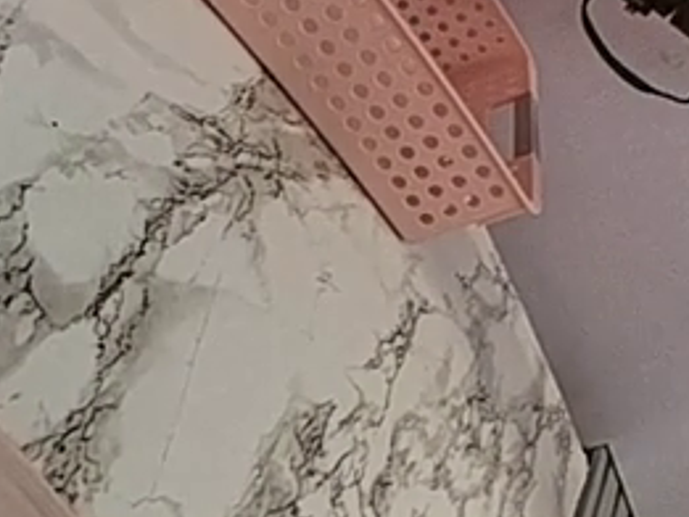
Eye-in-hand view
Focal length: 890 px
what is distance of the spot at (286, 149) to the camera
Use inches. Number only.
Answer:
18.4
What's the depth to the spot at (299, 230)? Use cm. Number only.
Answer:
44.6
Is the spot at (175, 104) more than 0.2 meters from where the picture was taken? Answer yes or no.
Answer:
Yes
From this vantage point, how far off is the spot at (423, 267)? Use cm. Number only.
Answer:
55.2
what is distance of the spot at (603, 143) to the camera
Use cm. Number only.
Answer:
66.7
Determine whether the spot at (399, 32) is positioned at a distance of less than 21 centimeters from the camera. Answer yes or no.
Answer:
No
